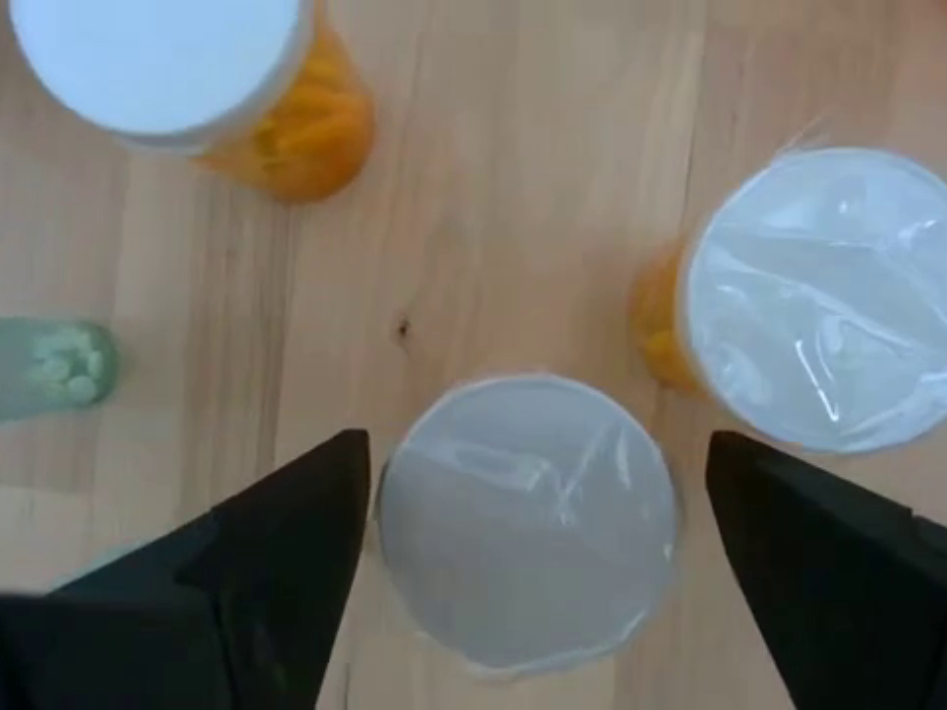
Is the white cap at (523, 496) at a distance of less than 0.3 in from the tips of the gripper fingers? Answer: No
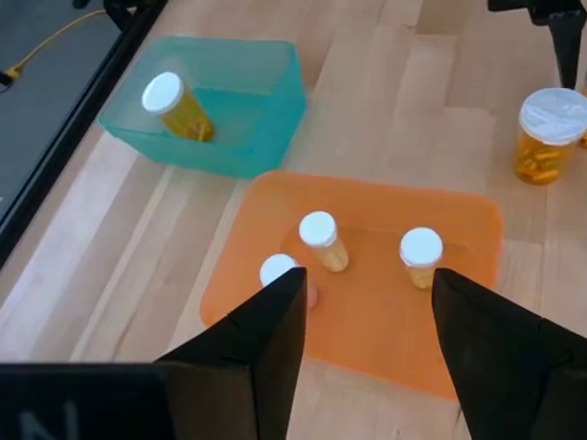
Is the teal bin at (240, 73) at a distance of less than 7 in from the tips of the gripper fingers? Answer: No
